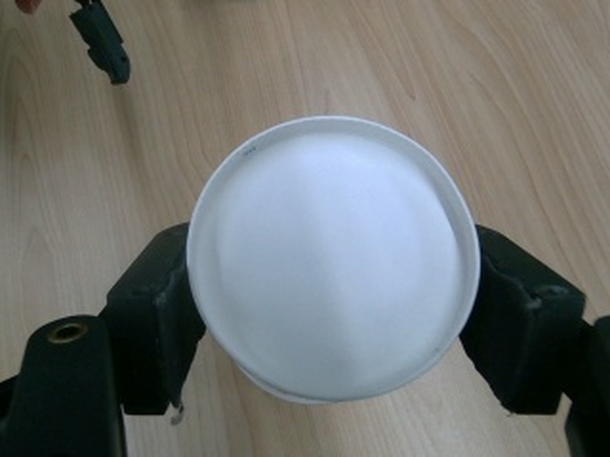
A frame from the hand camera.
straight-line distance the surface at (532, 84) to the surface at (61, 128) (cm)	34.5
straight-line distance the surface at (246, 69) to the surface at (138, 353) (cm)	27.9
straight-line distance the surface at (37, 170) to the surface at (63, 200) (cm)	3.3
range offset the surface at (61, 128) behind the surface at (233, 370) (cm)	4.7
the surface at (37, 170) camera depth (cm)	29.0
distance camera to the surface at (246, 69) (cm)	31.0
